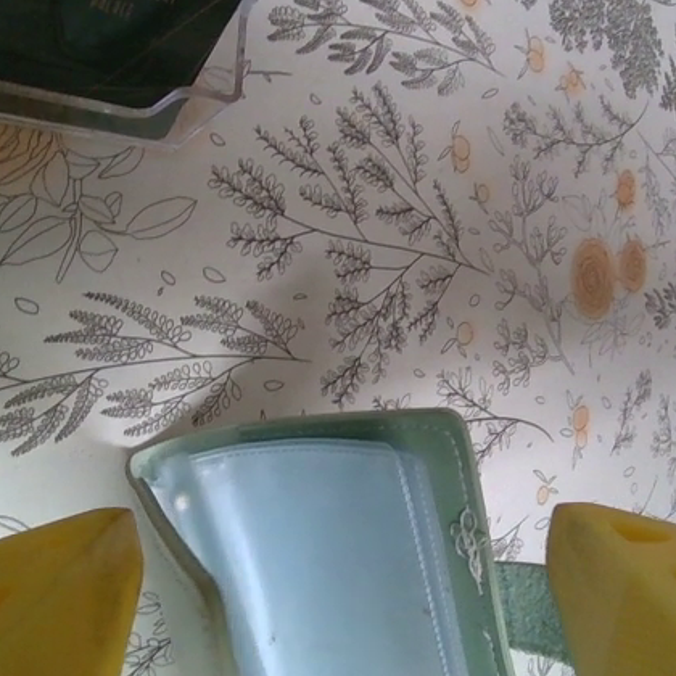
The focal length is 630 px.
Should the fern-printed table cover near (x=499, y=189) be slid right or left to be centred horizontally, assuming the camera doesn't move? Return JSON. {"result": "left"}
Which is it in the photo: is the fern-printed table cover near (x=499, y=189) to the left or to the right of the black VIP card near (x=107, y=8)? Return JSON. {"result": "right"}
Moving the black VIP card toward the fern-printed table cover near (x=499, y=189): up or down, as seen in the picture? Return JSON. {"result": "down"}
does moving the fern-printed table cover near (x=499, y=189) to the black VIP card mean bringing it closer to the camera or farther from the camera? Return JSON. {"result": "closer"}
